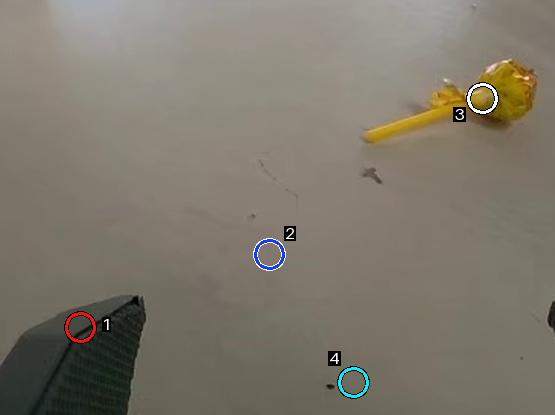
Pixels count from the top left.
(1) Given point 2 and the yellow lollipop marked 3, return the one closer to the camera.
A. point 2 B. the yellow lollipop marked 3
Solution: A.
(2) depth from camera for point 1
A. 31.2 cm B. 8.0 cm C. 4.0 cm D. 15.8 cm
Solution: B.
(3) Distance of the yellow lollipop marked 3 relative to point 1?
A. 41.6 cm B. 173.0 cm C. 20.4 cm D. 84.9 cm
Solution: C.
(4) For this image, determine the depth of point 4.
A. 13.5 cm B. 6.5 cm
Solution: A.
